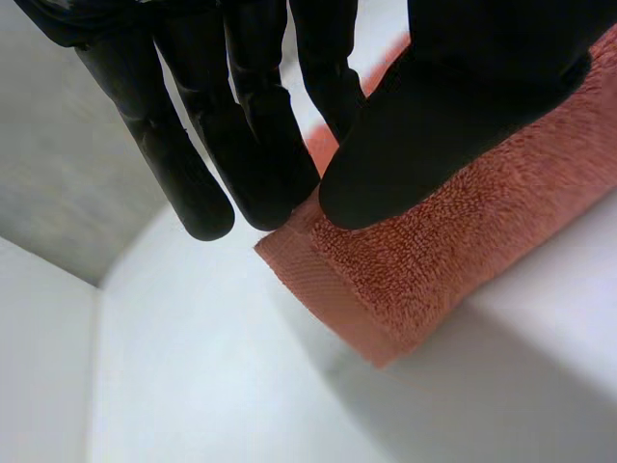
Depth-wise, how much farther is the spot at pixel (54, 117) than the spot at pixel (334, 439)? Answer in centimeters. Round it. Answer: 43
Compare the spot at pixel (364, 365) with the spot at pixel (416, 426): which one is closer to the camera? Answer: spot at pixel (416, 426)
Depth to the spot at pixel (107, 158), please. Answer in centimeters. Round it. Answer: 64
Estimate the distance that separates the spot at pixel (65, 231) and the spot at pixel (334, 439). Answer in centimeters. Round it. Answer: 66
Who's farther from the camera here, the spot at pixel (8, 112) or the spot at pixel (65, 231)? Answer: spot at pixel (65, 231)
